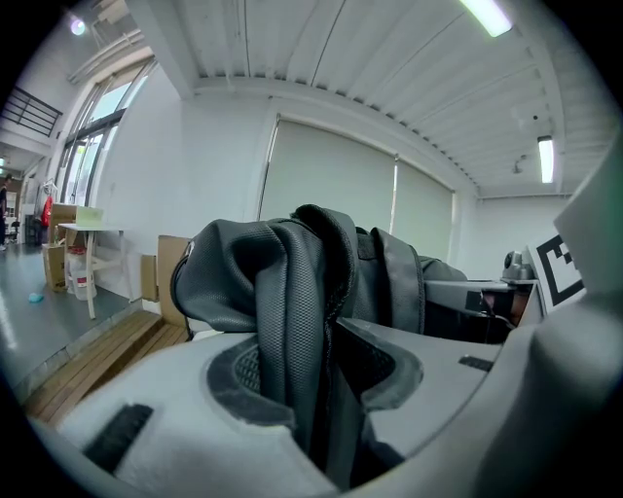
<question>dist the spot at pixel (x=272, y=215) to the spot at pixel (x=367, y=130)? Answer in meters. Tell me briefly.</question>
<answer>Estimated: 1.52 m.</answer>
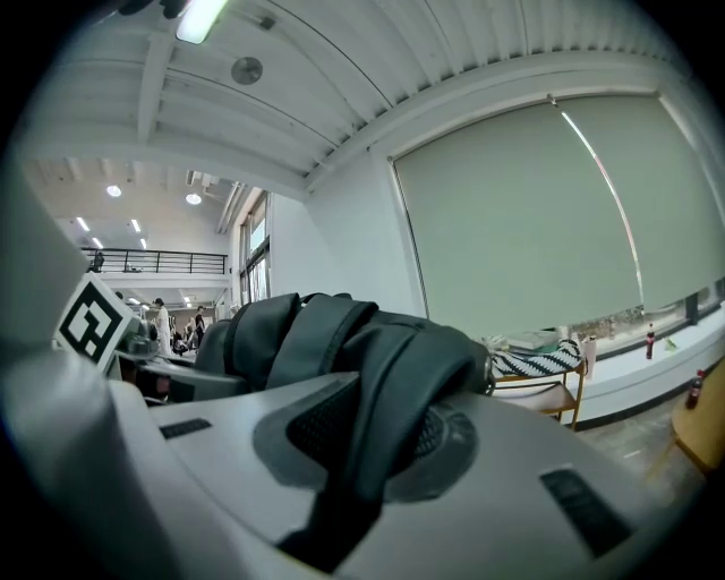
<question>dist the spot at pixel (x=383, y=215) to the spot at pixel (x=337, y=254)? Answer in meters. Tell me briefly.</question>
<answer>Estimated: 0.61 m.</answer>
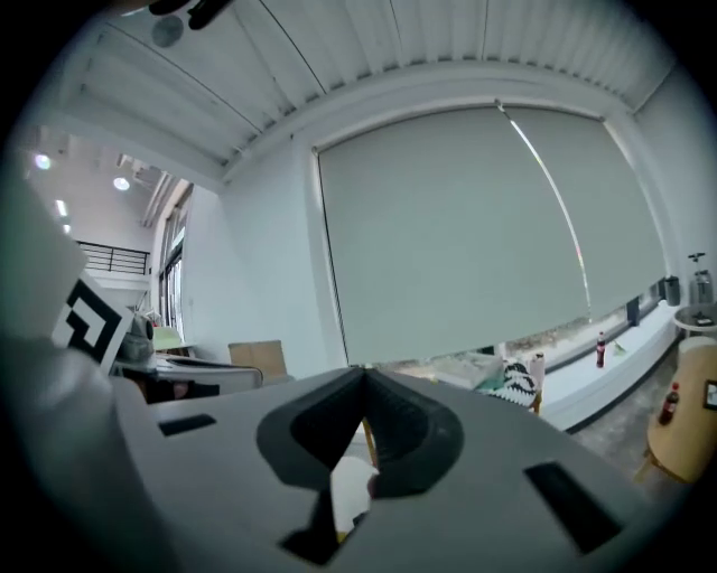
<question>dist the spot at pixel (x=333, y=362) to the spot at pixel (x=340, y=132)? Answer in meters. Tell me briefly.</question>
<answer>Estimated: 1.80 m.</answer>
